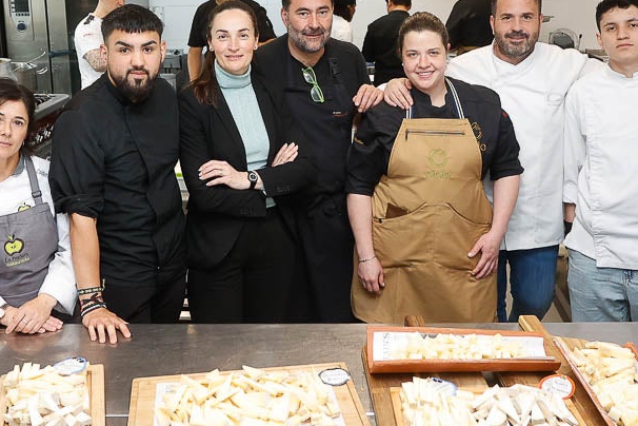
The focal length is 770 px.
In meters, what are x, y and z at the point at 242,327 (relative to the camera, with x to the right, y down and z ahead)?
(-0.21, 0.30, 2.13)

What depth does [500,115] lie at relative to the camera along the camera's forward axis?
263 centimetres

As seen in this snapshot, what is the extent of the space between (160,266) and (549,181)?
56.2 inches

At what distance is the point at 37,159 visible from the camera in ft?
7.83

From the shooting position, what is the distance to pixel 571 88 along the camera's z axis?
269 centimetres

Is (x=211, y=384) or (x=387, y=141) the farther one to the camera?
(x=387, y=141)

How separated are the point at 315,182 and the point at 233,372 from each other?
3.47ft

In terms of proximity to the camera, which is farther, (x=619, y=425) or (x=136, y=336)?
(x=136, y=336)

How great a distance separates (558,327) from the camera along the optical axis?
2161 millimetres

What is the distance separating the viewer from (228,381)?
178 cm

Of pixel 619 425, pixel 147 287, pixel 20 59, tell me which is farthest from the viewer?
pixel 20 59

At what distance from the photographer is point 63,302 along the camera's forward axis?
7.51 feet

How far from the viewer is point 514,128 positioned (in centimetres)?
277

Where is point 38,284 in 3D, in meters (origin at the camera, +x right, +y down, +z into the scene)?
(-0.85, 0.21, 2.31)

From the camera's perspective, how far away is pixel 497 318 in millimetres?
3243

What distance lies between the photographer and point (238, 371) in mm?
1822

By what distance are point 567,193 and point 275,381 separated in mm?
1484

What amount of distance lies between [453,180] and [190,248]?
0.92 meters

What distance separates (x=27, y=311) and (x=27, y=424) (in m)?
0.54

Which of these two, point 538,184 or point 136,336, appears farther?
point 538,184

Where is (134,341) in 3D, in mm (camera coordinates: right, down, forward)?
(-488, 328, 2040)

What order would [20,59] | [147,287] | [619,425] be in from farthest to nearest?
[20,59], [147,287], [619,425]

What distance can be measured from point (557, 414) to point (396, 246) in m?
1.04
